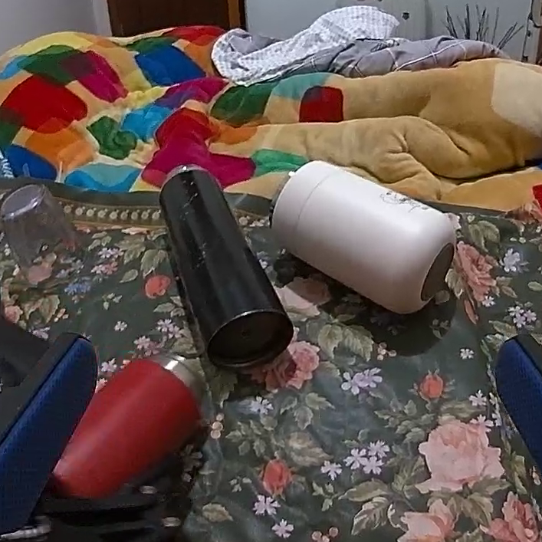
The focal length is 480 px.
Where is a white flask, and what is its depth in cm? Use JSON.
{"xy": [385, 244], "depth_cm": 32.3}
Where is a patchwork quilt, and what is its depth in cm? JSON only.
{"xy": [100, 113], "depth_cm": 85.6}
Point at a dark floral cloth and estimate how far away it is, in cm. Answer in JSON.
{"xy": [372, 525], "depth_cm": 22.7}
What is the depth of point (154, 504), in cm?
19.0
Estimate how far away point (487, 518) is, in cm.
22.1
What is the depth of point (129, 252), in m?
0.43
